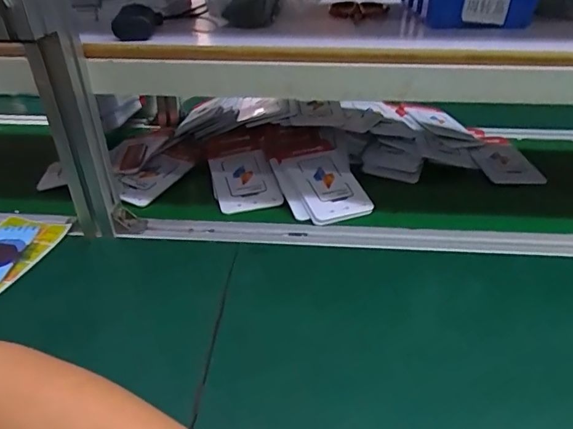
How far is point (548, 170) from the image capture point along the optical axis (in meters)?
0.71

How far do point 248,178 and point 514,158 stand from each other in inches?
16.69

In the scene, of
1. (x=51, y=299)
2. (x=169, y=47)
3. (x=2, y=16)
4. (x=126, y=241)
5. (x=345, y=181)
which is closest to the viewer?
(x=2, y=16)

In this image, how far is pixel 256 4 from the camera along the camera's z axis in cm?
53.1

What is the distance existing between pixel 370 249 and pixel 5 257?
432 mm

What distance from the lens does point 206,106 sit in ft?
2.63

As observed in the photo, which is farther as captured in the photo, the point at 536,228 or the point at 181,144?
the point at 181,144

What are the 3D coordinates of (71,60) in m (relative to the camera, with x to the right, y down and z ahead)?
(-0.222, -0.159, 0.468)

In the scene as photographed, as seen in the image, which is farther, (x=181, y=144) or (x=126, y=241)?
(x=181, y=144)

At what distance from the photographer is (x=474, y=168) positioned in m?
0.70

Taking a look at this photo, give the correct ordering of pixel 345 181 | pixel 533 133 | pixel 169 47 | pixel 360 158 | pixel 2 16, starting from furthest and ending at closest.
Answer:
pixel 533 133
pixel 360 158
pixel 345 181
pixel 169 47
pixel 2 16

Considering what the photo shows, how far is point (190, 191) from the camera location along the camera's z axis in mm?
658

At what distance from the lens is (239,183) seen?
2.115 feet

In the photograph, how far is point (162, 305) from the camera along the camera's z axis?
0.53 meters

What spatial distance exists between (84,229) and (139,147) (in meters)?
0.21

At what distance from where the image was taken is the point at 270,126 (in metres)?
0.73

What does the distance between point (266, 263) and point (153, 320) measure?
144mm

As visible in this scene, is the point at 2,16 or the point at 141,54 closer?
the point at 2,16

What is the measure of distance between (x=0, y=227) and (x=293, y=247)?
371 mm

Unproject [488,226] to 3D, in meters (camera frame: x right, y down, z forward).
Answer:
(0.262, 0.016, 0.584)

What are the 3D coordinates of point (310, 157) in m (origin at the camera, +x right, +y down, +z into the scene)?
(0.035, -0.082, 0.651)

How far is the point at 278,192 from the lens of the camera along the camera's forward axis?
0.63 m

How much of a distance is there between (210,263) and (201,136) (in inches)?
11.70
